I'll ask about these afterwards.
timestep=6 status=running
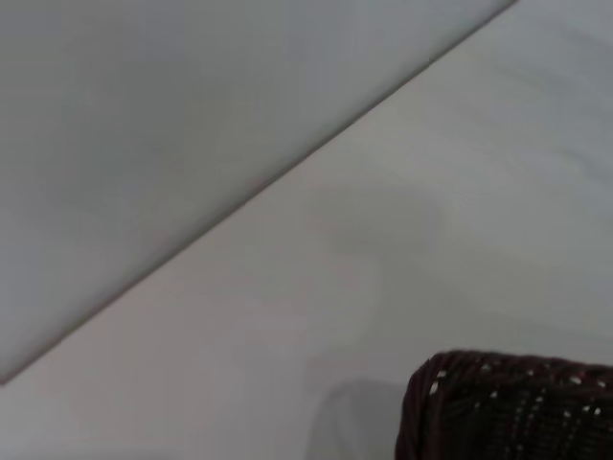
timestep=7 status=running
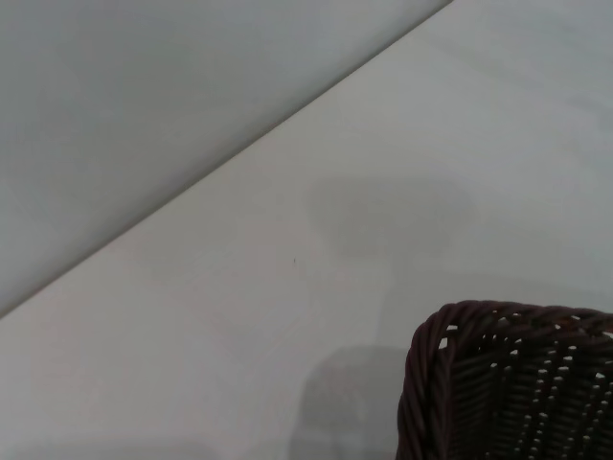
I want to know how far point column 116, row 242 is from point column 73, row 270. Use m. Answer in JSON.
{"value_m": 0.028}
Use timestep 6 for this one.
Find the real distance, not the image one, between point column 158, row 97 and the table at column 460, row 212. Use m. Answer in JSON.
{"value_m": 0.233}
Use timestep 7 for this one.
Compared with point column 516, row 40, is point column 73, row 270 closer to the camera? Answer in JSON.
{"value": true}
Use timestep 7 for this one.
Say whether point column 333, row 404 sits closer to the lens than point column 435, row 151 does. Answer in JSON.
{"value": true}
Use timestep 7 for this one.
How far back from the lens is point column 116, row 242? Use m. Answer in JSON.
{"value_m": 0.346}
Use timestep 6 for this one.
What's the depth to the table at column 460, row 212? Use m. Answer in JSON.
{"value_m": 0.430}
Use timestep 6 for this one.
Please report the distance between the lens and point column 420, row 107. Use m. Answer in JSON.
{"value_m": 0.501}
